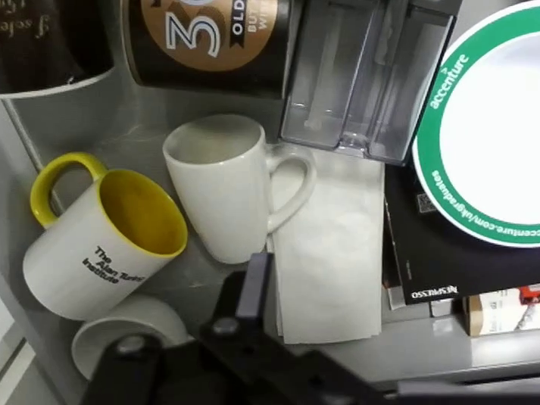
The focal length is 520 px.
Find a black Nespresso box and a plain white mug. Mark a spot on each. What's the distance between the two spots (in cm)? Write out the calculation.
Black Nespresso box: at (452, 265), depth: about 42.3 cm
Plain white mug: at (142, 316), depth: about 43.6 cm
Gap across the image: about 26.1 cm
Depth gap = 43.6 - 42.3 = 1.3 cm
Straight-line distance = sqrt(gap across the image^2 + depth gap^2) = sqrt(26.1^2 + 1.3^2) = 26.1 cm
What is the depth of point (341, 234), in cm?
42.6
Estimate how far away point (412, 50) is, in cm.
30.5
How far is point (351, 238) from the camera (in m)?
0.430
